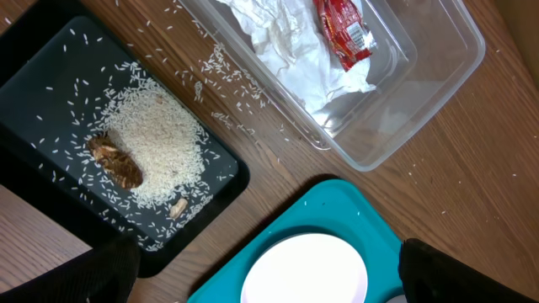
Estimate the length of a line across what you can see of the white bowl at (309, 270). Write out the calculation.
Real size ≈ 16.6 cm
Edges: (252, 268), (365, 268)
Size in the image = 365 − 252 = 113 px
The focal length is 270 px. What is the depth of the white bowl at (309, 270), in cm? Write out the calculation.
Distance = focal length × real size ÷ size in the image = 270 × 16.6 ÷ 113 = 39.7 cm
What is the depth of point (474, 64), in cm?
26.6
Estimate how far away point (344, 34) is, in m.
0.312
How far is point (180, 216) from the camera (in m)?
0.343
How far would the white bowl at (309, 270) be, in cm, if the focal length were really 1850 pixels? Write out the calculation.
Distance = focal length × real size ÷ size in the image = 1850 × 16.6 ÷ 113 = 271.8 cm
